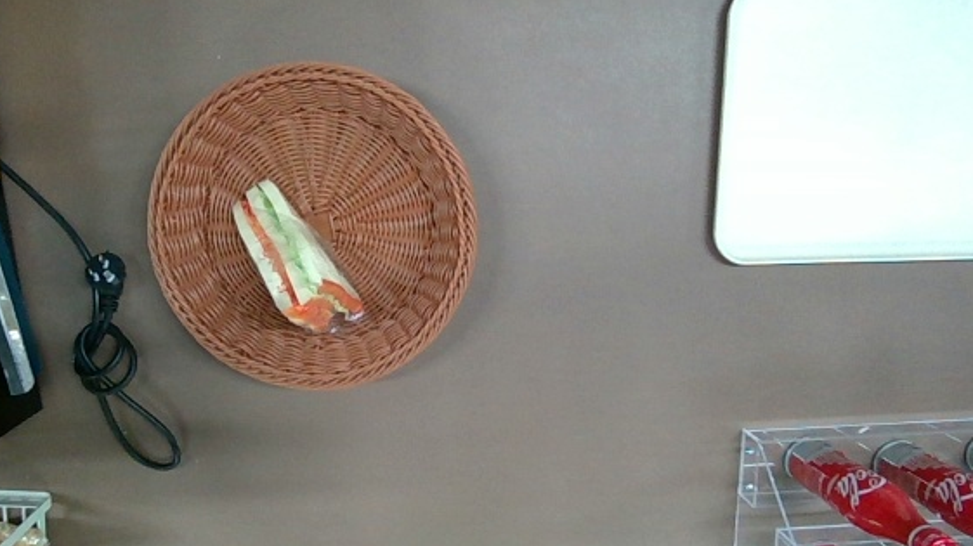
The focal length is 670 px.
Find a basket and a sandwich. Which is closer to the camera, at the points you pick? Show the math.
Basket: pixel (401, 177), depth ≈ 63.5 cm
Sandwich: pixel (295, 255), depth ≈ 56.2 cm
Compare the depths: 56.2 < 63.5
Answer: sandwich
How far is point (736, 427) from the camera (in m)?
0.705
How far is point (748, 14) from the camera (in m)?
0.622
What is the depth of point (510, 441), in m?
0.702
